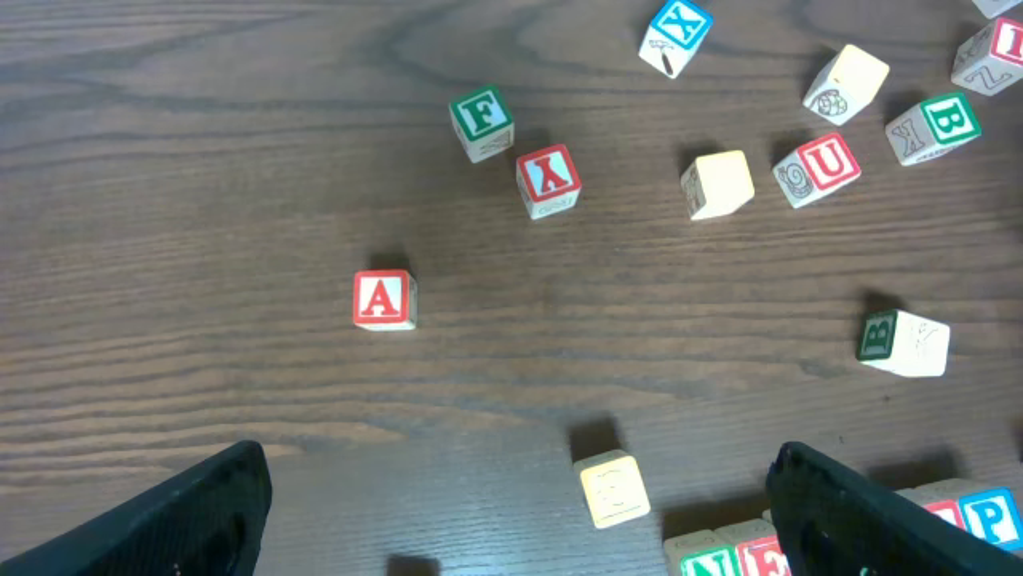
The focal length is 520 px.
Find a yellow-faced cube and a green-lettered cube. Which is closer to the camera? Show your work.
Yellow-faced cube: at (609, 471), depth ≈ 27.2 cm
Green-lettered cube: at (481, 114), depth ≈ 31.0 cm
Depths: 27.2 < 31.0
Closer: yellow-faced cube
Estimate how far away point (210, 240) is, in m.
0.325
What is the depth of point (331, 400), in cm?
30.7
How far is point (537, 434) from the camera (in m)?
0.305
